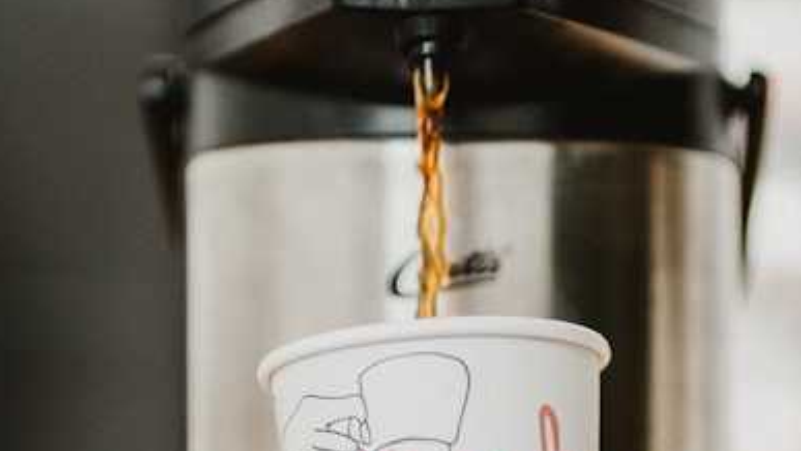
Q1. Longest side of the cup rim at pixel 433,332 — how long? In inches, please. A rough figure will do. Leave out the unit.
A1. 4

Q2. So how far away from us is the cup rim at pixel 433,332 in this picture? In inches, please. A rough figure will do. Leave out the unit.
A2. 22

